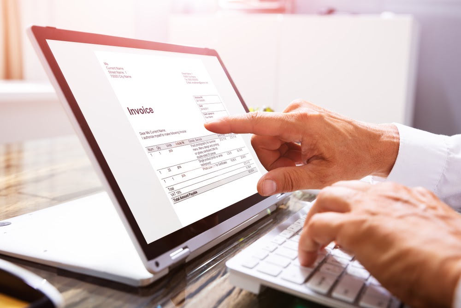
Under 30 centimeters from the camera, the surface at (377, 141)?
No.
Quick one: depth of the laptop screen seen at (161, 135)? A rough figure will do.
Somewhere near 52 centimeters.
the depth at the shirt cuff seen at (419, 158)? A rough figure will do.
The camera is 65 centimeters from the shirt cuff seen at (419, 158).
Give me the depth of the laptop screen bezel seen at (97, 151). A rough figure will do.
The laptop screen bezel seen at (97, 151) sits about 46 centimeters away.
Quick sanity check: the surface at (251, 201) more than 100 centimeters out from the camera?
No.
Let me know the depth of the surface at (171, 167). A rough figure will do.
Depth: 51 centimeters.
If I'm looking through this camera, how far away is the surface at (225, 192)? A rough figure will do.
Somewhere near 55 centimeters.
